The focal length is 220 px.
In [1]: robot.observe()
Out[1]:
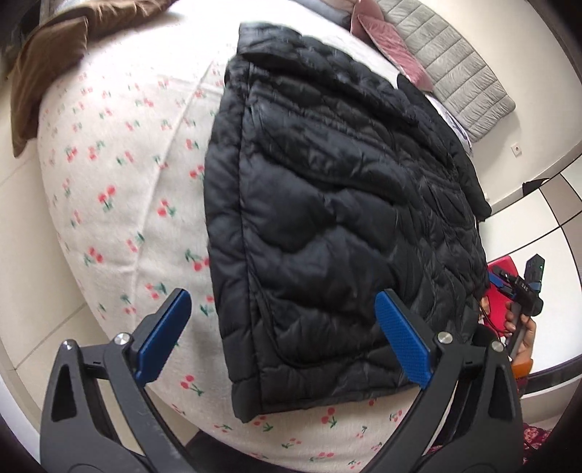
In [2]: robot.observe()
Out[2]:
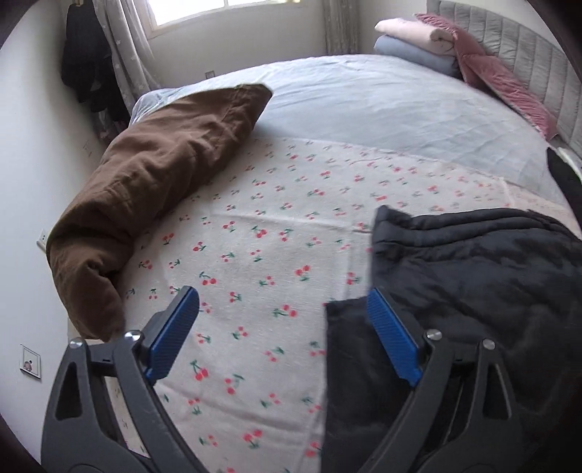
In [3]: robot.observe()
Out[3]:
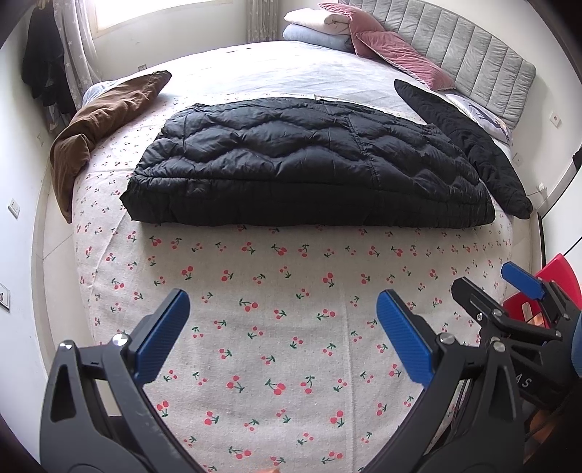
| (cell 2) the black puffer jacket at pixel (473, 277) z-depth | 136 mm |
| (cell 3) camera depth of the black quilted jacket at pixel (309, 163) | 237 mm |
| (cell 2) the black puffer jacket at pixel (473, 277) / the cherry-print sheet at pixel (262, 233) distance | 205 mm |
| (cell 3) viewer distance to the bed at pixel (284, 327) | 206 mm |
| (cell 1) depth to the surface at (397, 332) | 82 mm |
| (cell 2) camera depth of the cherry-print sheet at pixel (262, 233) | 223 mm |
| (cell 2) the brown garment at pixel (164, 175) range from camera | 227 mm |
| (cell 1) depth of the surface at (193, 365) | 104 mm |
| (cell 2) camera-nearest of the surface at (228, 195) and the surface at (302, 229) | The surface at (302, 229) |
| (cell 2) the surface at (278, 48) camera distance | 1463 mm |
